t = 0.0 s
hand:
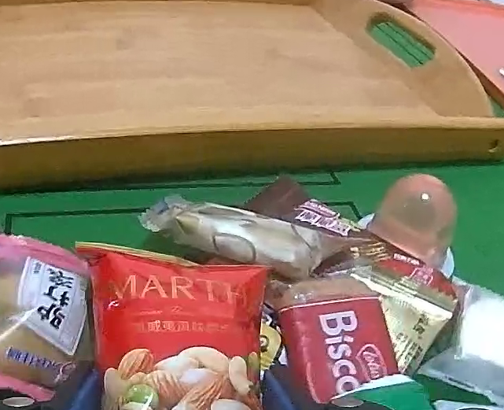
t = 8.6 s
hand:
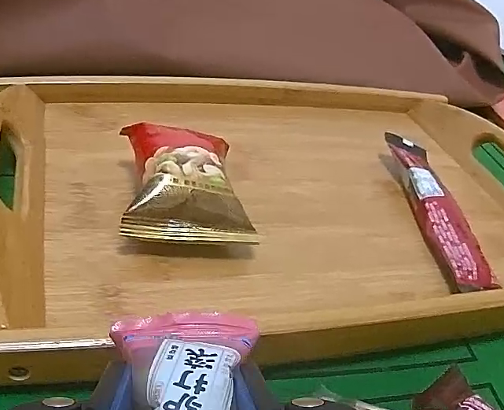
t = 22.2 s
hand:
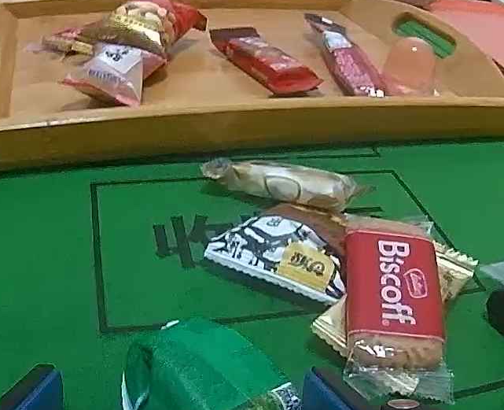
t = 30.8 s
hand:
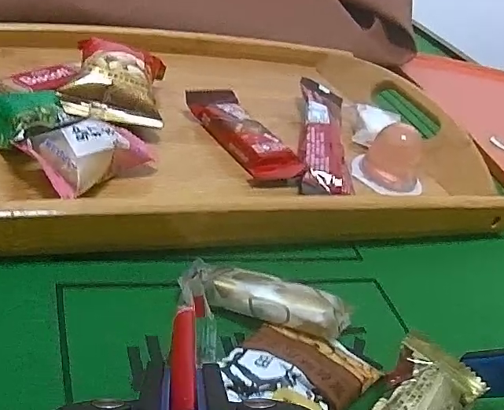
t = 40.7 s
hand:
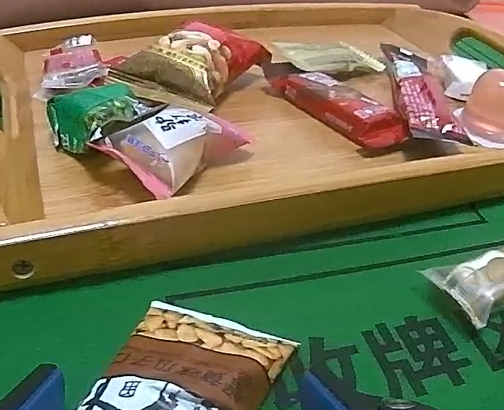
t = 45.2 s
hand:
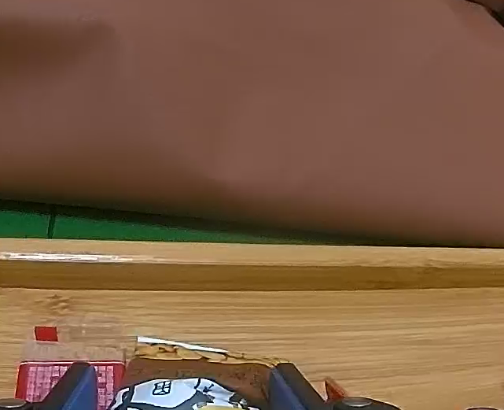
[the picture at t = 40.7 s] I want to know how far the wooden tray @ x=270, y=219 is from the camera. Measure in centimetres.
22.7 cm

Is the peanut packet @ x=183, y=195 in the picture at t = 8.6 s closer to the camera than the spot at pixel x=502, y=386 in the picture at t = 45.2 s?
no

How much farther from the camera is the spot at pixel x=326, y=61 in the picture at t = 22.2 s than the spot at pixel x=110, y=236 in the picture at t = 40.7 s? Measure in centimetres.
20.8 cm

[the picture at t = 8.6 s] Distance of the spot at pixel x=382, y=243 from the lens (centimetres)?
31.7 cm

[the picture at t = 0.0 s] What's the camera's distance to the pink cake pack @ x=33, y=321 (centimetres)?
15.4 cm

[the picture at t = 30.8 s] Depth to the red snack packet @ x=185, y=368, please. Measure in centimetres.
13.8 cm

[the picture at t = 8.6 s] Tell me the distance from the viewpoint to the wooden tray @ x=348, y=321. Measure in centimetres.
23.3 cm

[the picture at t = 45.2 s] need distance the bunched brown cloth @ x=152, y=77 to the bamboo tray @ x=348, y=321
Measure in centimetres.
13.3 cm

